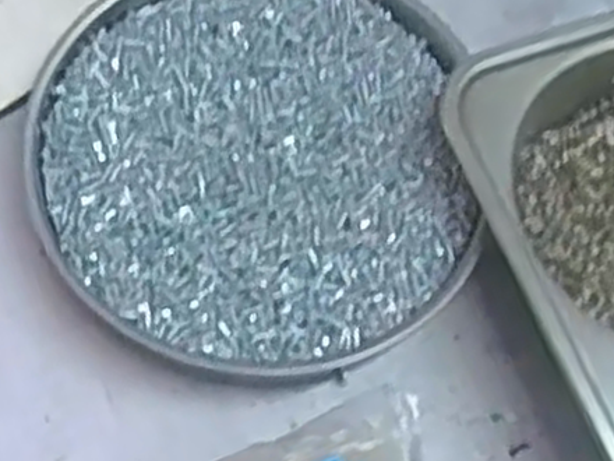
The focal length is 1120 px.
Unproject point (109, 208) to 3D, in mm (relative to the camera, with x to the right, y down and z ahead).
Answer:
(-58, -6, 327)

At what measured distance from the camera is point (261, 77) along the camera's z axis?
34.9cm

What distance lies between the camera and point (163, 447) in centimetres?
31.3

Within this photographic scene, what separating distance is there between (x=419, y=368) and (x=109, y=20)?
0.469 feet

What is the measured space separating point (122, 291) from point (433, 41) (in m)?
0.125

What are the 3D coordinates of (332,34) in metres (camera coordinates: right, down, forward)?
(0.008, -0.061, 0.352)

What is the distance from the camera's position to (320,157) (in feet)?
1.110

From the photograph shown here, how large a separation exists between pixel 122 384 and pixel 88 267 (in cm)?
3.5

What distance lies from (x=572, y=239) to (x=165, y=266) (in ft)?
0.392

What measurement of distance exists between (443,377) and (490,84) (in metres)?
0.086

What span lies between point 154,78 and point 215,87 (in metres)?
0.019

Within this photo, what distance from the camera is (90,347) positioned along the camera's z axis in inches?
12.72

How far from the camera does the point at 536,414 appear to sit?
0.323 m

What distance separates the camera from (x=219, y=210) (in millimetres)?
334

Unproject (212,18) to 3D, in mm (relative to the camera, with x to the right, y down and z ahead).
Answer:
(-29, -66, 353)

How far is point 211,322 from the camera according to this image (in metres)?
0.315

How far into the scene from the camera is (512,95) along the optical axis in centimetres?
32.9

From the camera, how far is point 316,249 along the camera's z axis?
12.86 inches
